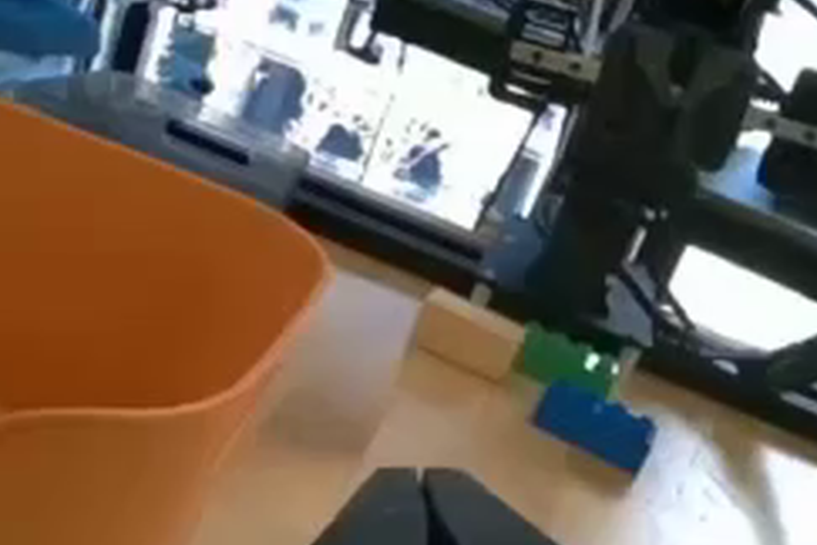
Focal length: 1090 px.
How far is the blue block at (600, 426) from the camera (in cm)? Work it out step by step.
True span ≈ 6.2 cm
Edges: (544, 400), (647, 449)
Span in pixels = √((647 − 544)² + (449 − 400)²) = 114 px
Depth = focal length × true span ÷ span in pixels = 1090 × 6.2 ÷ 114 = 59.3 cm
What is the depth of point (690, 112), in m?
0.552
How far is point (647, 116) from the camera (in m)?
0.564
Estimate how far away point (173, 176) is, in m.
0.391
